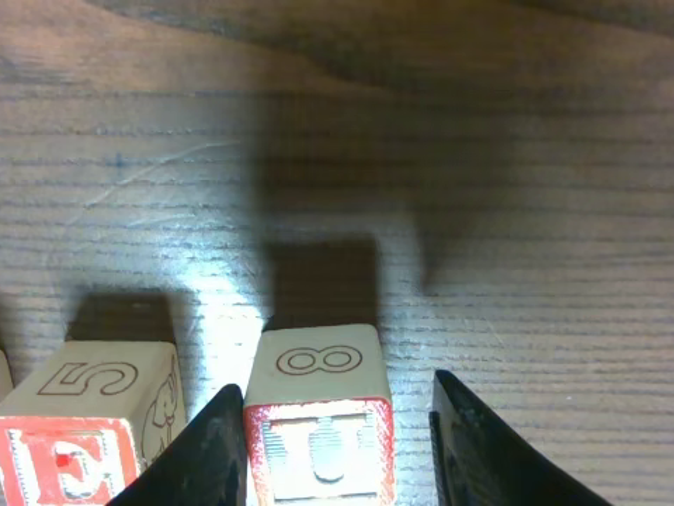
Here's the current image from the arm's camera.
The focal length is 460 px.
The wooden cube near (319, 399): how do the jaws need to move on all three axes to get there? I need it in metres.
left by 0.001 meters, up by 0.006 meters, back by 0.001 meters
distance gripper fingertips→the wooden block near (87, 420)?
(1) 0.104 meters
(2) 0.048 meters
2
